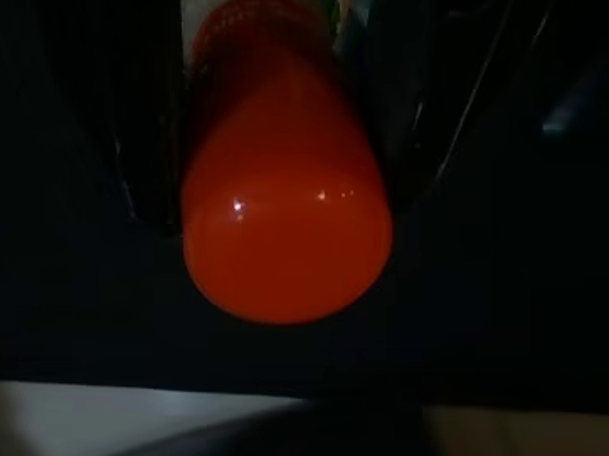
<question>What's the distance to the orange cap from the camera position?</question>
<answer>7.0 cm</answer>
<question>width check, the orange cap vs 1 cm: is it wider</question>
<answer>Yes</answer>
<question>Can u tell how long the orange cap is</question>
<answer>4.1 cm</answer>
